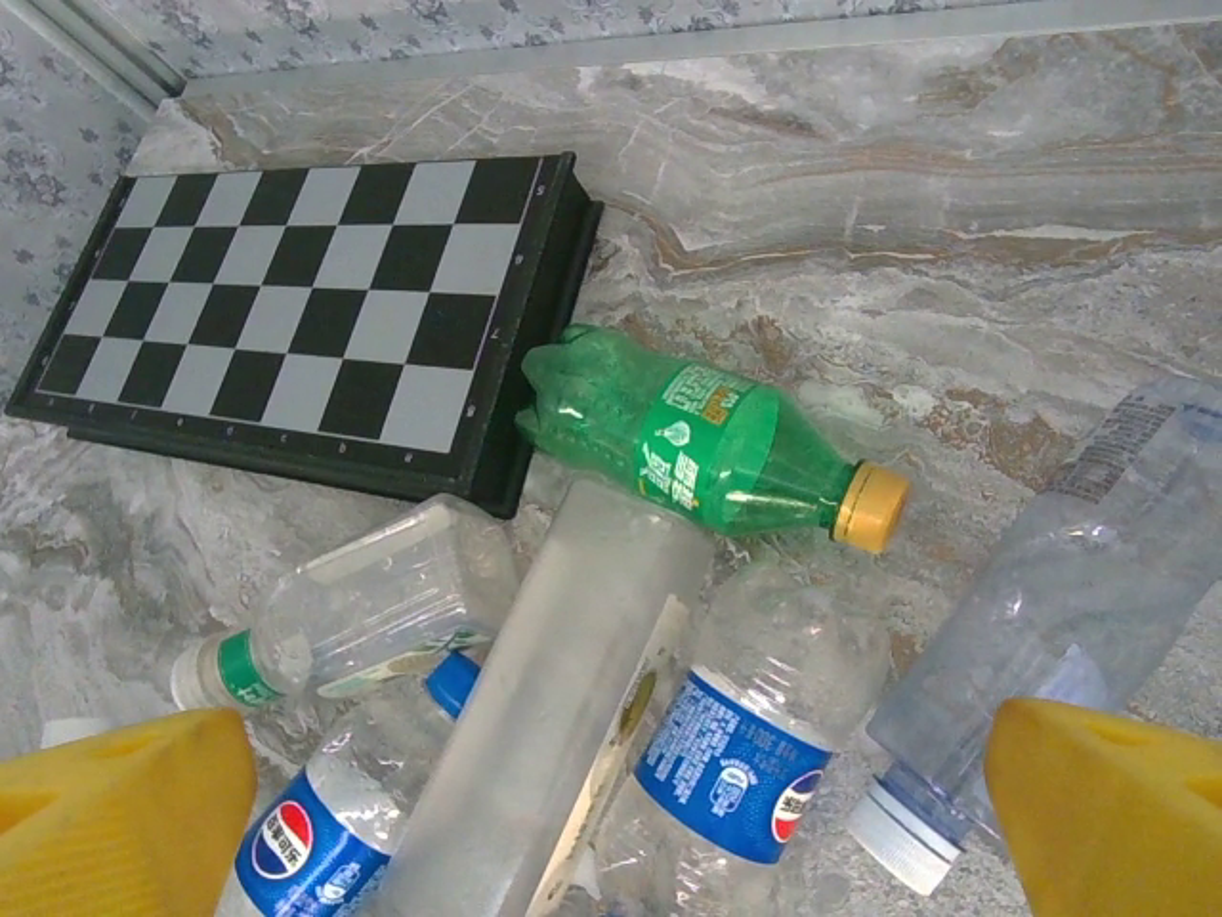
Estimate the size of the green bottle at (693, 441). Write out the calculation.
Actual size ≈ 15.3 cm
Edge pixels: (529, 383), (900, 514)
Size in the image = sqrt((900 - 529)^2 + (514 - 383)^2) = 393 px
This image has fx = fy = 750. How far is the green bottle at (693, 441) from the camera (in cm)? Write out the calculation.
Depth = focal length * actual size / size in the image = 750 * 15.3 / 393 = 29.2 cm
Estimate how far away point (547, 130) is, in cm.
43.9
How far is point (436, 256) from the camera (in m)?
0.378
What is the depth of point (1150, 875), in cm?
6.8
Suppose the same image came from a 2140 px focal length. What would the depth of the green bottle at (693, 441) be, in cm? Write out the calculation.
Depth = focal length * actual size / size in the image = 2140 * 15.3 / 393 = 83.3 cm
